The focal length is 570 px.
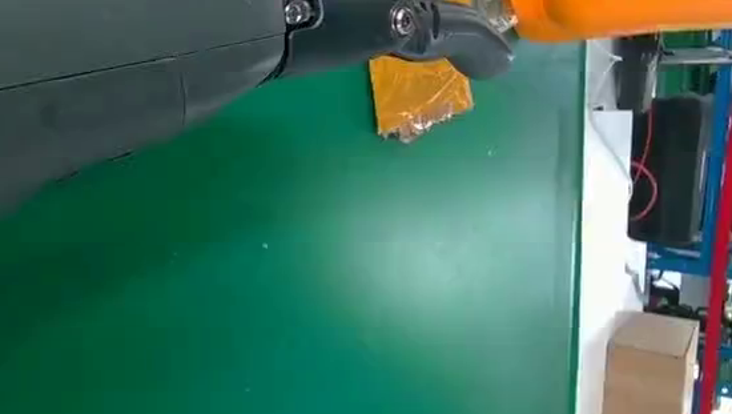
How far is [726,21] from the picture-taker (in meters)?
0.348

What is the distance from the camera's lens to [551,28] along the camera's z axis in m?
0.422

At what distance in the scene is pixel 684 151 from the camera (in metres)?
0.950

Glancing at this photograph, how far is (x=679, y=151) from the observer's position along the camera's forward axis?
3.129 ft

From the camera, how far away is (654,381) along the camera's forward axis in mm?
947

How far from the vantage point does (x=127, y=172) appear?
0.682 ft

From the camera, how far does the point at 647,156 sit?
3.205 ft
